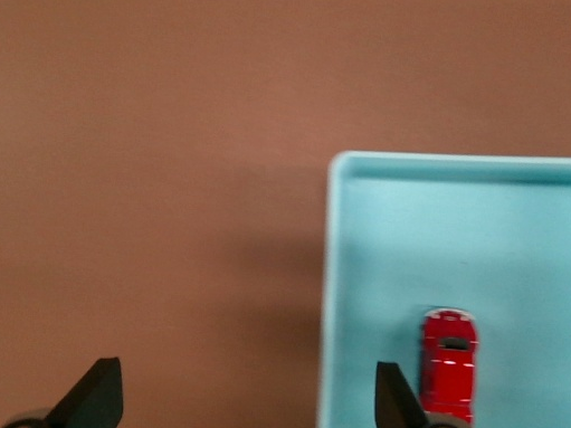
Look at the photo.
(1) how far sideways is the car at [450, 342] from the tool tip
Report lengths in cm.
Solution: right: 15.4
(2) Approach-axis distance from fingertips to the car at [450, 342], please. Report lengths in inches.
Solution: 7.3
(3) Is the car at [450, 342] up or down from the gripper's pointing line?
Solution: down
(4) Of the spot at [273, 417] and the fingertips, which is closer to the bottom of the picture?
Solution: the spot at [273, 417]
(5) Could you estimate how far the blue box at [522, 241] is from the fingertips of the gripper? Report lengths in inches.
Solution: 12.2
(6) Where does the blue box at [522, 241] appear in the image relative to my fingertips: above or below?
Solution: above
